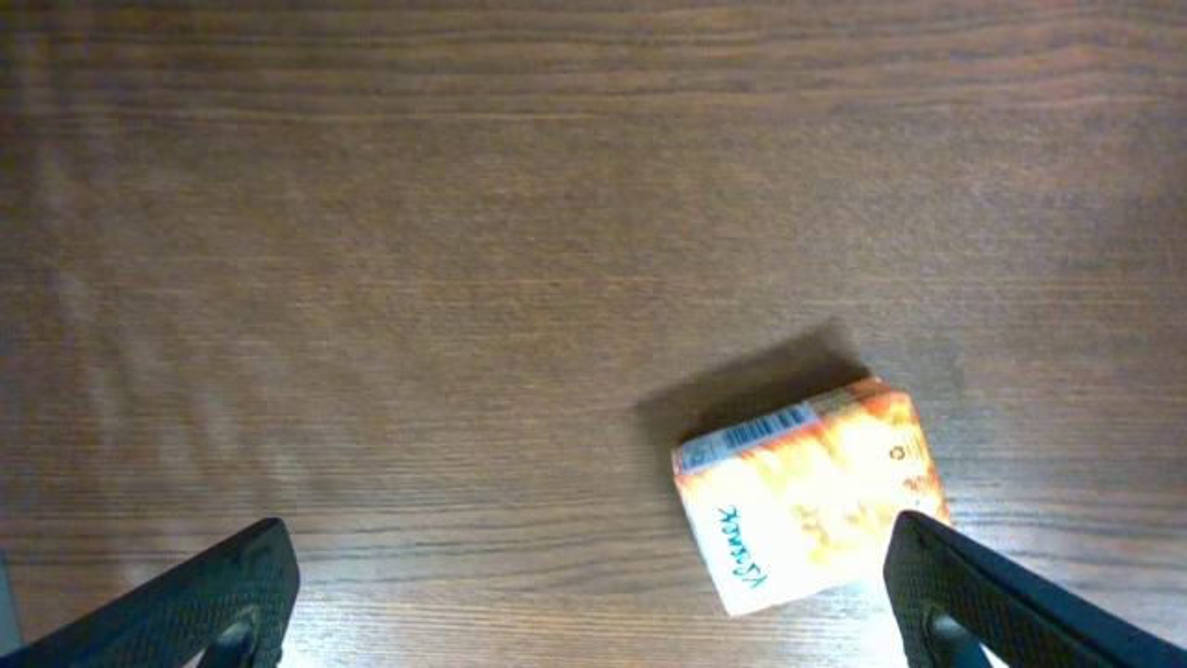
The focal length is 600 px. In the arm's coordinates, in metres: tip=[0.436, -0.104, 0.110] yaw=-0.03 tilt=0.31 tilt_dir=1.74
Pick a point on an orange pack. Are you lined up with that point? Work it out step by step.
Orange pack: at (798, 481)
Going straight down, the gripper lands at: (613, 382)
Error right in the picture ≈ 0.058 m
Error up in the picture ≈ -0.023 m
Picture right, in the arm's axes = (cos(yaw), sin(yaw)) = (cos(-0.03), sin(-0.03)) = (1.000, -0.030)
Picture up, in the arm's axes = (-sin(yaw), cos(yaw)) = (0.030, 1.000)
Move = error right * picture right + error up * picture up = 0.058 * (1.000, -0.030) + (-0.023) * (0.030, 1.000) = (0.057, -0.025) m
New position = tip + move = (0.436, -0.104) + (0.057, -0.025) = (0.493, -0.129) m
Distance to move = sqrt(0.057^2 + (-0.025)^2) = 0.062 m
Lined up (within 0.02 m)? 0.062 >= 0.02, so no
